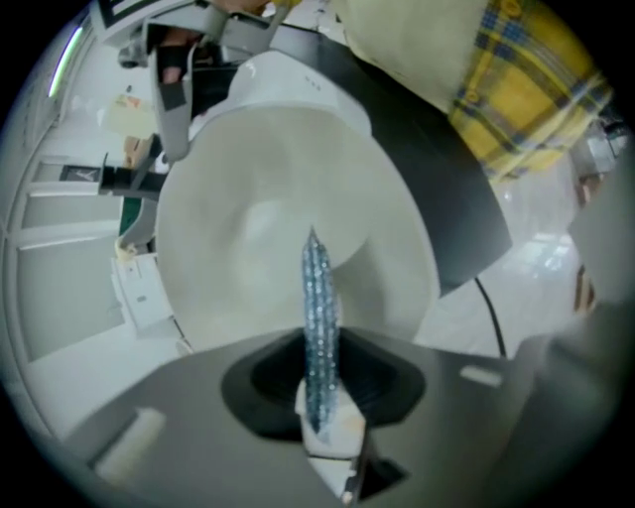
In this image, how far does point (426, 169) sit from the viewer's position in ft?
0.452

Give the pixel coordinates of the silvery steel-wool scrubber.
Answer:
(318, 289)

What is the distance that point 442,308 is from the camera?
50.0 cm

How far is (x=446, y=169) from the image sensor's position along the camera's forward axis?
0.422ft

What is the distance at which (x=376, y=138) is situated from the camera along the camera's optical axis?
0.485ft

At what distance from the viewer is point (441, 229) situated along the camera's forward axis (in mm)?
140

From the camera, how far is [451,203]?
133mm

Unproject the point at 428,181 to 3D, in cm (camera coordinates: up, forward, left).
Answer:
(8.5, 13.8, -12.6)

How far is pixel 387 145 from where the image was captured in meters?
0.146

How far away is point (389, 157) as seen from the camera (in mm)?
147
